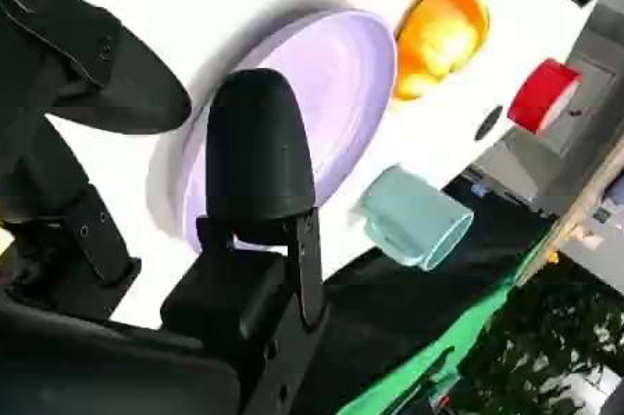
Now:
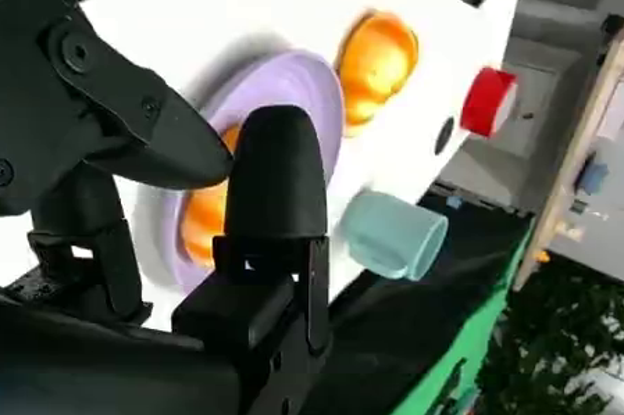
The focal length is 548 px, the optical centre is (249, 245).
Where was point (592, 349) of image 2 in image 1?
[577, 354]
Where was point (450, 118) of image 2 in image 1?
[499, 107]
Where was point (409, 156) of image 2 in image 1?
[447, 139]
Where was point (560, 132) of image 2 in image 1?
[604, 136]
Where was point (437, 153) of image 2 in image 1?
[476, 140]
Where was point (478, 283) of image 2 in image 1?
[485, 276]
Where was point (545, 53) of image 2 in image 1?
[612, 51]
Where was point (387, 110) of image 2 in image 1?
[439, 89]
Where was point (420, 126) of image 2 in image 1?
[465, 110]
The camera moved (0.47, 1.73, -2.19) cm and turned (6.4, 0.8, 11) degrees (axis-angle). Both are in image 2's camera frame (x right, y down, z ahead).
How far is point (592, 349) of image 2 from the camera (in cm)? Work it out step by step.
Match in image 1: (577, 354)
Lens distortion: small
Without the rotation = (577, 354) rotated by (-6.4, -0.8, -11) degrees = (595, 352)
Shift in x = 595 - 592 = 3 px, too small to triangulate
Depth ≈ 359.8 cm
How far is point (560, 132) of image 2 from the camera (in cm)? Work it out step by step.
Match in image 1: (604, 136)
Lens distortion: small
Without the rotation = (604, 136) rotated by (-6.4, -0.8, -11) degrees = (565, 136)
Shift in x = 565 - 560 = 5 px, too small to triangulate
Depth ≈ 208.7 cm
